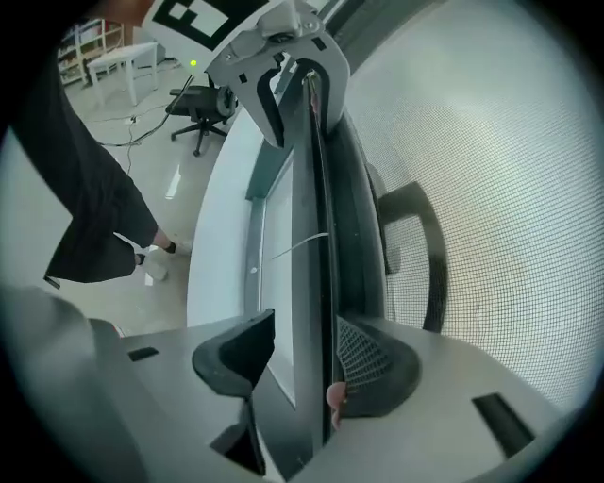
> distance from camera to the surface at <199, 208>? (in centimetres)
93.9
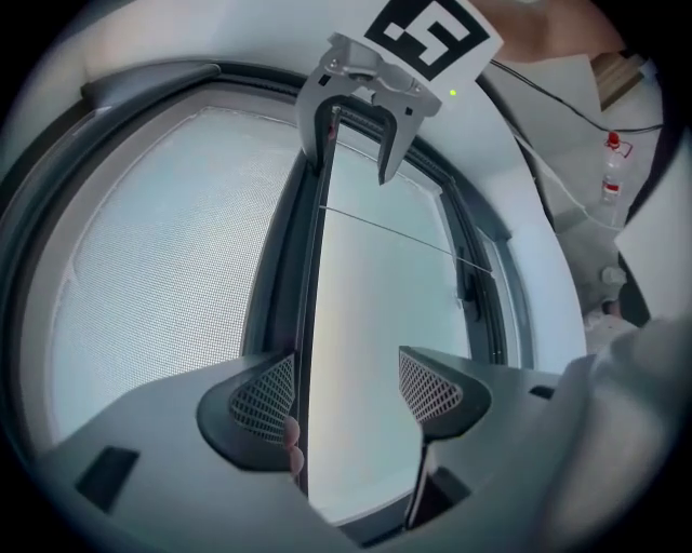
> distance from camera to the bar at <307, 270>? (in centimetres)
10.7
